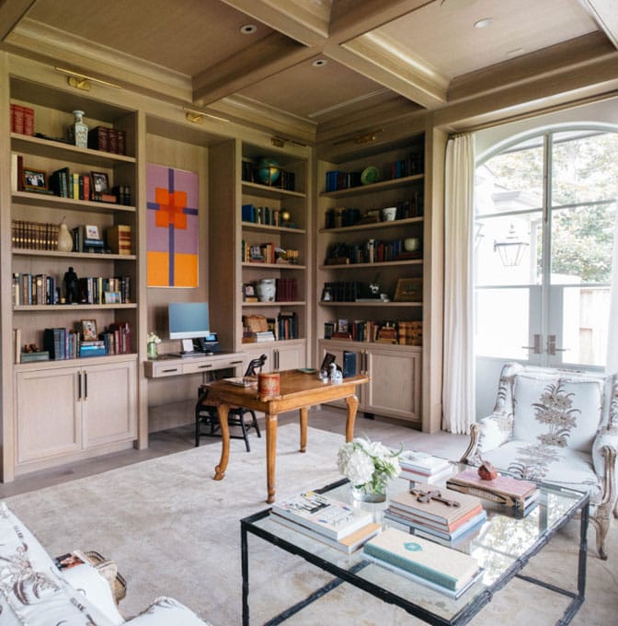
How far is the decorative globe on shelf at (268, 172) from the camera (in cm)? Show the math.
Edges: (269, 160), (269, 186)
True size ≈ 29.0 cm
Apparent size = 186 - 160 = 26 px
Focal length ≈ 500 px
Depth = focal length * true size / apparent size = 500 * 29.0 / 26 = 557.7 cm
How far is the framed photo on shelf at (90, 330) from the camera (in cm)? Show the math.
Edges: (89, 319), (89, 341)
True size ≈ 19.0 cm
Apparent size = 341 - 319 = 22 px
Depth = focal length * true size / apparent size = 500 * 19.0 / 22 = 431.8 cm
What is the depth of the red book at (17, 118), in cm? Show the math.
Edges: (16, 104), (17, 133)
True size ≈ 22.0 cm
Apparent size = sqrt((17 - 16)^2 + (133 - 104)^2) = 29 px
Depth = focal length * true size / apparent size = 500 * 22.0 / 29 = 379.3 cm
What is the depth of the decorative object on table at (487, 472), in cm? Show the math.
Edges: (477, 473), (497, 473)
True size ≈ 8.9 cm
Apparent size = 497 - 477 = 20 px
Depth = focal length * true size / apparent size = 500 * 8.9 / 20 = 222.5 cm
